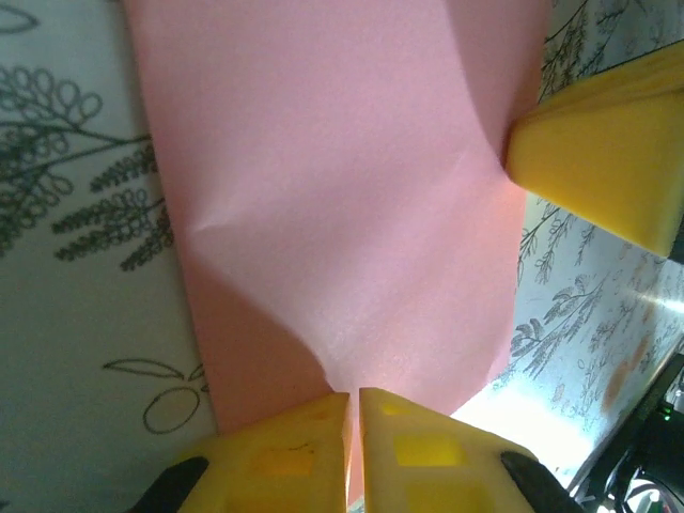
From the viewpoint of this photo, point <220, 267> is 6 cm away.
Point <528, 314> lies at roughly 15 cm from the camera.
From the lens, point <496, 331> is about 13 cm away.
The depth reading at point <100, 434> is 6 cm.
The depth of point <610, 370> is 25 cm.
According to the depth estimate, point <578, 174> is 9 cm from the camera.
